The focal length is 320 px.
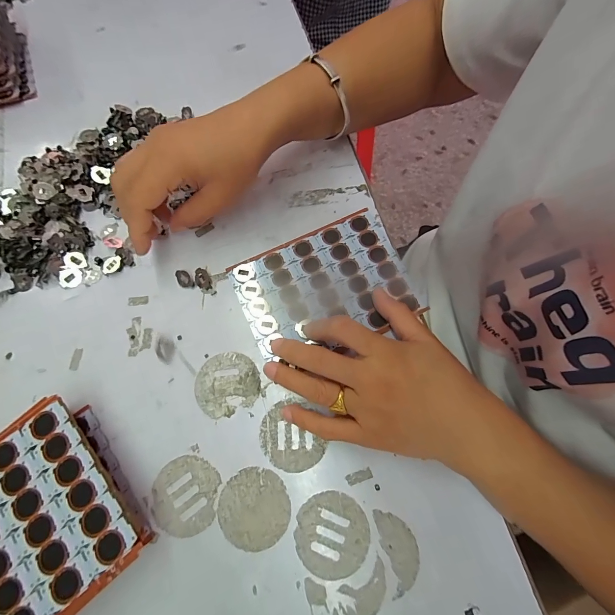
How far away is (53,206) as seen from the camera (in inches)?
12.34

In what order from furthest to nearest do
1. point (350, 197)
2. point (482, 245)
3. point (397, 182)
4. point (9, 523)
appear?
point (397, 182) > point (350, 197) > point (482, 245) > point (9, 523)

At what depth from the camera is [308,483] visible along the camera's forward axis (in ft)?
0.798

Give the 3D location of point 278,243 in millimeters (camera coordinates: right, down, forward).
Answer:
(-28, -61, 304)

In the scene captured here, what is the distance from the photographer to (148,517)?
0.785ft

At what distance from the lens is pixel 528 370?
0.791 feet

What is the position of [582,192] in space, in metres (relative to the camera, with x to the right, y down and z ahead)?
(0.161, -0.067, 0.185)

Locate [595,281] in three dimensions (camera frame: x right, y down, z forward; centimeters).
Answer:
(16.2, -1.5, 17.8)

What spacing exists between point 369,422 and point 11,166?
0.449m

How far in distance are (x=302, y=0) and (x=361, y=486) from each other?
776mm

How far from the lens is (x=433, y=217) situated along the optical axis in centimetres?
121.0

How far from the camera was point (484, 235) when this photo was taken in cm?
26.7

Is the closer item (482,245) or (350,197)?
(482,245)

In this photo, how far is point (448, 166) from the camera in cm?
129.2

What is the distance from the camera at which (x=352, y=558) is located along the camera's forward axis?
22.7 cm

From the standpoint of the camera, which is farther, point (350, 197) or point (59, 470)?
point (350, 197)

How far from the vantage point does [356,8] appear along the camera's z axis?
637 millimetres

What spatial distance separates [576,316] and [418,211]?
44.65 inches

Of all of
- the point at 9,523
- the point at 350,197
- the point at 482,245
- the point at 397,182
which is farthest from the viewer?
the point at 397,182

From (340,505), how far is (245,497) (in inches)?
2.82

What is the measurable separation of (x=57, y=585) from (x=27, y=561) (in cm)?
2.5

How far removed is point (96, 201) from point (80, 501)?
269 mm
